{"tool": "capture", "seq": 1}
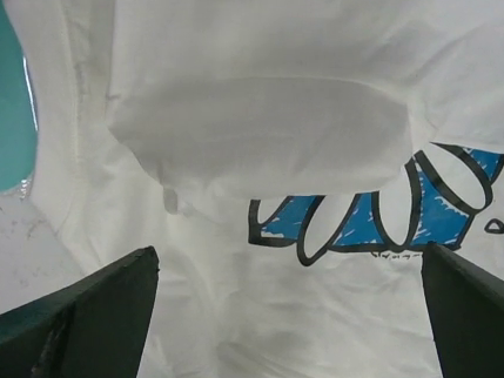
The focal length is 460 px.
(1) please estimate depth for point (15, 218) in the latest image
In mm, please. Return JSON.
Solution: {"estimate_mm": 320}
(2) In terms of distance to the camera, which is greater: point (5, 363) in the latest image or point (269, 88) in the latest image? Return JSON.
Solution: {"estimate": "point (269, 88) in the latest image"}
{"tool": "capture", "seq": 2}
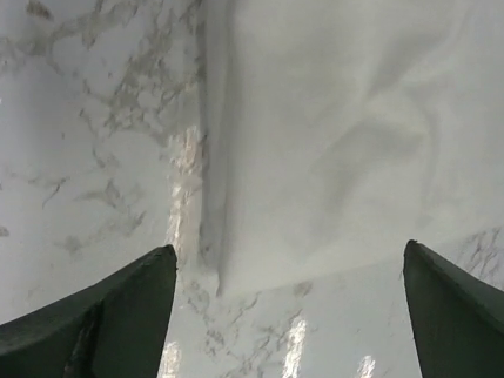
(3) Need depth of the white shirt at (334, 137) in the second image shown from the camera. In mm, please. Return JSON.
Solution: {"estimate_mm": 237}
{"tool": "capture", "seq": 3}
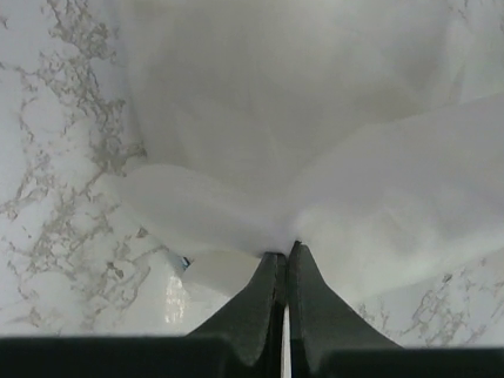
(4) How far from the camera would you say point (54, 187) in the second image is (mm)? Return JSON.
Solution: {"estimate_mm": 204}
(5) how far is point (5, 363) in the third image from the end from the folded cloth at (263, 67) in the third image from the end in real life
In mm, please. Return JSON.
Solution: {"estimate_mm": 245}
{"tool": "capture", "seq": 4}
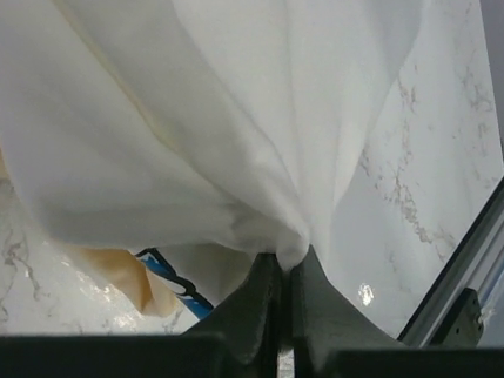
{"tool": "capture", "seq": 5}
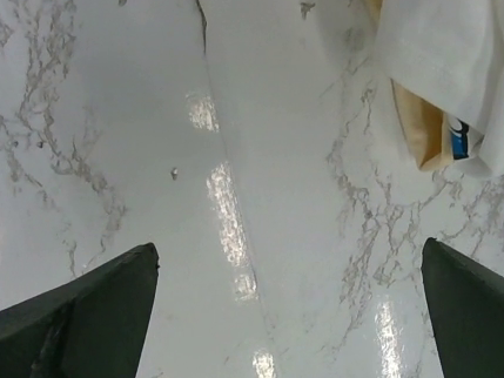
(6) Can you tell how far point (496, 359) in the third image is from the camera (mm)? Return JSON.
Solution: {"estimate_mm": 31}
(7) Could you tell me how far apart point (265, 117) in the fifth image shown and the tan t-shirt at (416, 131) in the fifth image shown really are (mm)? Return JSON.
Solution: {"estimate_mm": 93}
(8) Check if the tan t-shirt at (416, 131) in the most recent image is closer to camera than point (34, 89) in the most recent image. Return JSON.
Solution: {"estimate": false}
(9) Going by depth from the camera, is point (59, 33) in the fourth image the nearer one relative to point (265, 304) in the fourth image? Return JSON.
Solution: {"estimate": false}
